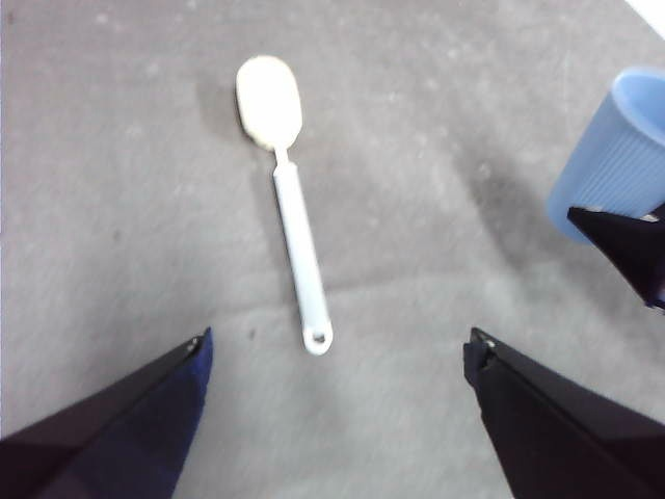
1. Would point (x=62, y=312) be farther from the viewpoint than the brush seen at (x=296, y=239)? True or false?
false
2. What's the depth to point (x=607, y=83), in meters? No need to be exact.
0.72 m.
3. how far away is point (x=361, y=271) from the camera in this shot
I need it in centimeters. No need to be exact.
I'd estimate 39 cm.
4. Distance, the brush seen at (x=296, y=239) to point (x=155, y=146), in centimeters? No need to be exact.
Just about 15 cm.
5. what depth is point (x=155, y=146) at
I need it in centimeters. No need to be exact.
Estimated at 40 cm.
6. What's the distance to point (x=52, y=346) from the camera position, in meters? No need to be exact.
0.29 m, roughly.
